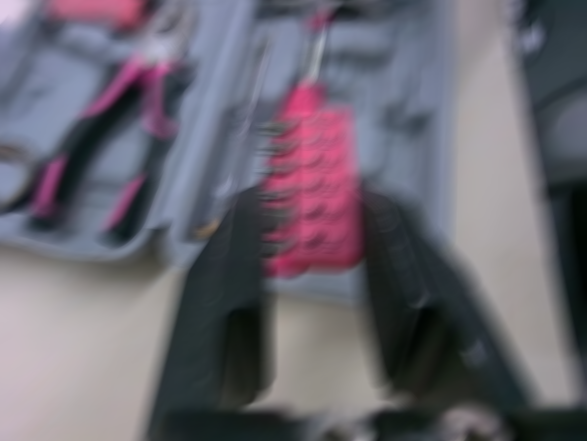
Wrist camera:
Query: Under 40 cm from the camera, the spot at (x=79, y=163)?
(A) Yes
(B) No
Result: A
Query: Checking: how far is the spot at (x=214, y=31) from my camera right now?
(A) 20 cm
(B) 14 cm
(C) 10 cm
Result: A
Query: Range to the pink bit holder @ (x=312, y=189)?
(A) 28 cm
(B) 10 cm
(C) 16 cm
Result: B
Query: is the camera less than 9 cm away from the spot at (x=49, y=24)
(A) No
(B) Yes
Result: A
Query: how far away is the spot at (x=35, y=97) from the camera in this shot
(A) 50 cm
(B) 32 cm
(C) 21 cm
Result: C
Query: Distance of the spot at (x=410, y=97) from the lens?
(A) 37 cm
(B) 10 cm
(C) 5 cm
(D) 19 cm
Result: D
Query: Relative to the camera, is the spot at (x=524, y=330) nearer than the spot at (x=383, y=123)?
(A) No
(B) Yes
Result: B
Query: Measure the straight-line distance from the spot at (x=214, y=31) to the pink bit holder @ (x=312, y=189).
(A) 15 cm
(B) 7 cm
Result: A
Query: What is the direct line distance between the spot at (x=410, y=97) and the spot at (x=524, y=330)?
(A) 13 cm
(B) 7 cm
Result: A
